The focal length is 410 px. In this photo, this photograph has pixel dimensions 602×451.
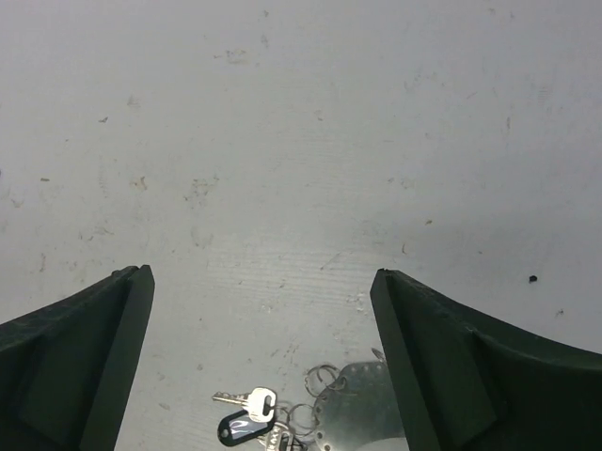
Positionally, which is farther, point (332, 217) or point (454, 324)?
point (332, 217)

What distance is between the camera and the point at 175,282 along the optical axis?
360 millimetres

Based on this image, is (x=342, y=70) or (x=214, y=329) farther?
(x=342, y=70)

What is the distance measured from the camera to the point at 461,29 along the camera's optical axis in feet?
1.19

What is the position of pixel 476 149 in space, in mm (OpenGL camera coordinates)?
(138, 60, -334)

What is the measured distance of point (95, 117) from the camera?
0.43 meters

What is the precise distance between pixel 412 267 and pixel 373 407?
10.7 centimetres

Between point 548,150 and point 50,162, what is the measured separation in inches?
18.78

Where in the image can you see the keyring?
[324,379]

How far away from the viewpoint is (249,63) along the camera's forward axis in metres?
0.40

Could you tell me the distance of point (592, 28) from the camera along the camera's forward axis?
1.114 ft

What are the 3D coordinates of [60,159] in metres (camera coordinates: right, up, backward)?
(-0.264, 0.073, -0.426)

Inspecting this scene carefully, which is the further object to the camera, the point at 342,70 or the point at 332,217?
the point at 342,70

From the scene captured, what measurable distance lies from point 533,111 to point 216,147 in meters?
0.27

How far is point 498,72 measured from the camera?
346 mm

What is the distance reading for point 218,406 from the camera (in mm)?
323

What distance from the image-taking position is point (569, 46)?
1.113 ft

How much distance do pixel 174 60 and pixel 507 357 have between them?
1.449ft
